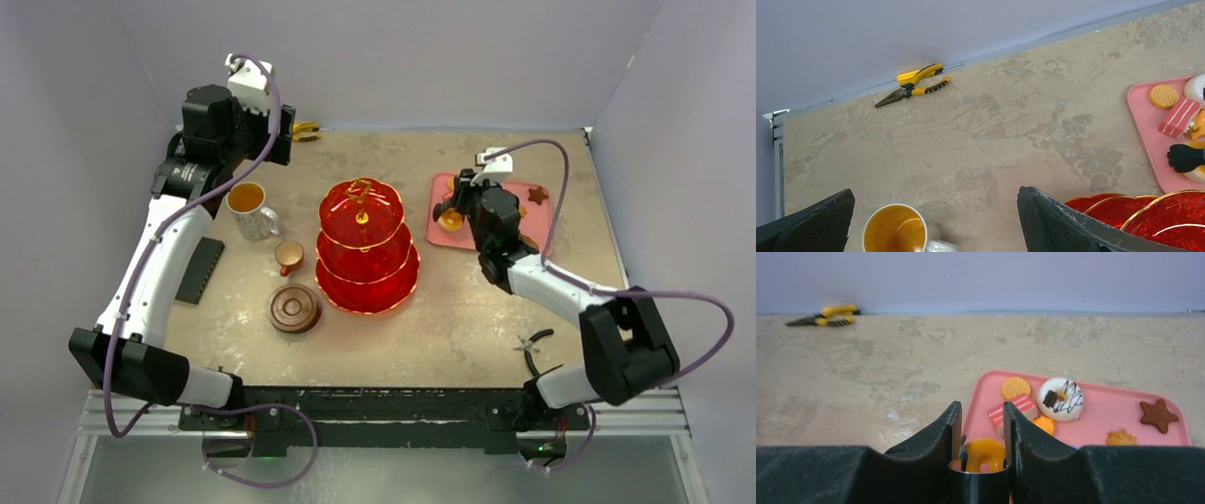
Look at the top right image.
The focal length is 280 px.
Taken left-right from the claw, the red three-tier stand @ (1180, 217) is located 0.194 metres to the right.
Seen from the camera, the red three-tier stand @ (1180, 217) lies at a depth of 0.225 metres.
